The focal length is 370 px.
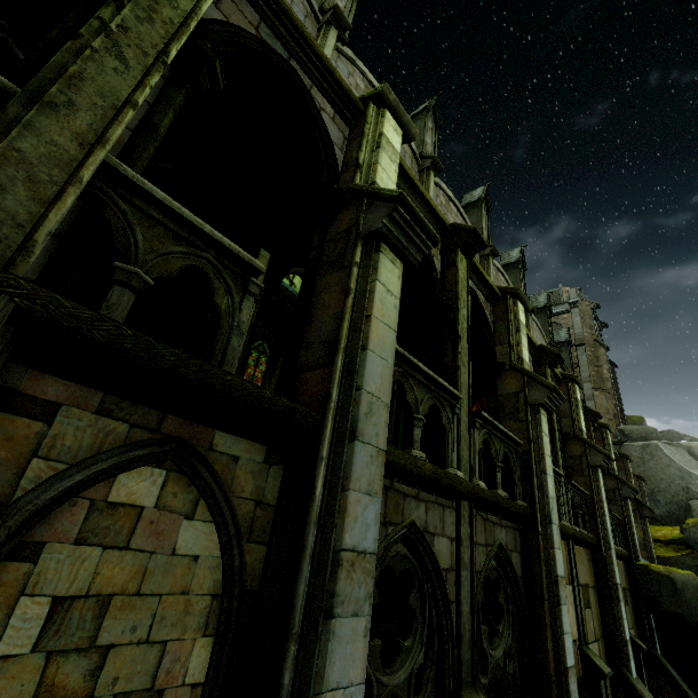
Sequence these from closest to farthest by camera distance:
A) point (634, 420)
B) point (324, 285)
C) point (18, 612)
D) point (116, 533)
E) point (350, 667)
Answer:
1. point (18, 612)
2. point (116, 533)
3. point (350, 667)
4. point (324, 285)
5. point (634, 420)

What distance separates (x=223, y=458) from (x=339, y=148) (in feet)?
16.4

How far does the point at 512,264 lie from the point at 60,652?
2677 centimetres

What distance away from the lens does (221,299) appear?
332cm

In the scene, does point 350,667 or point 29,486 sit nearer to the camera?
point 29,486

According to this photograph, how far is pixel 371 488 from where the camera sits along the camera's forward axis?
3315 mm

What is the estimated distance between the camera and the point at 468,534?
548cm

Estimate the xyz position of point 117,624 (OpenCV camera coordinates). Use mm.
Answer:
(-1385, 1648, 2196)

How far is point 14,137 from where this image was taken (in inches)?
88.5

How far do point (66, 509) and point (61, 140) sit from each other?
7.73 ft

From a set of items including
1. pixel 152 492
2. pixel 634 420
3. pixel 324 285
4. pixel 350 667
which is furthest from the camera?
pixel 634 420

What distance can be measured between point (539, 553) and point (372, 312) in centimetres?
598

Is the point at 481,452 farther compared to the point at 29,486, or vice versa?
the point at 481,452

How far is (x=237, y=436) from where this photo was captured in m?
3.03

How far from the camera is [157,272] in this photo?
2918 millimetres

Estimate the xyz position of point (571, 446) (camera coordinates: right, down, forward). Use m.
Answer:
(7.65, 3.37, 12.55)

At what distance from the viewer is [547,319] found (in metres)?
27.6

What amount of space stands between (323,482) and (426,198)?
6.24m

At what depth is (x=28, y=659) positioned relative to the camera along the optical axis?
1.89 metres

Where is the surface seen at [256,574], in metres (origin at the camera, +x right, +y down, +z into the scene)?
(-0.73, 1.80, 2.91)

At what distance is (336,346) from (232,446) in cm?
137

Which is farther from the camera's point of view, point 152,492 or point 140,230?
point 140,230

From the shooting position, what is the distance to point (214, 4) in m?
4.34
